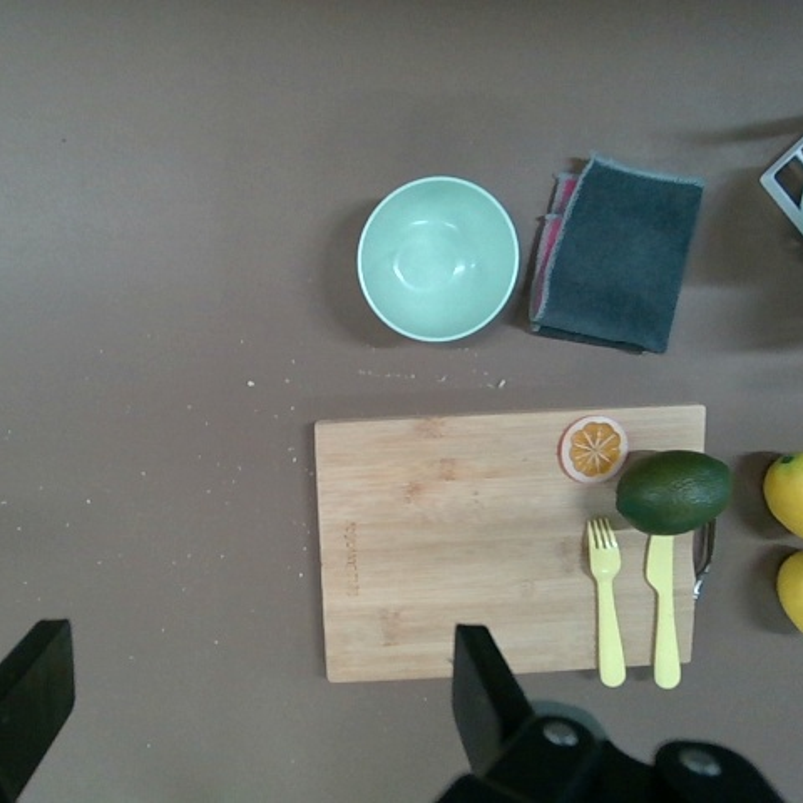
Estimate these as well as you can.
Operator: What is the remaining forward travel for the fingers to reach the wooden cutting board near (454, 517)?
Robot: ~14.9 inches
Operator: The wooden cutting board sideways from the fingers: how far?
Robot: Right: 5.3 inches
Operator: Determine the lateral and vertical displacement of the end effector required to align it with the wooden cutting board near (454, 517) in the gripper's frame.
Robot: Right: 5.3 inches, down: 3.2 inches
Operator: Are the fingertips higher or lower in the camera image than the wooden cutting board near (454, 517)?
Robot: Lower
